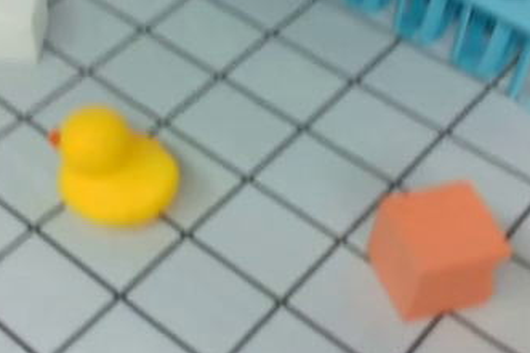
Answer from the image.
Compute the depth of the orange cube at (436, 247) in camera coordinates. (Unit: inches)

Looks like 13.7 in.

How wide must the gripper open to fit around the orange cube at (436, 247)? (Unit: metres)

The orange cube at (436, 247): about 0.051 m.

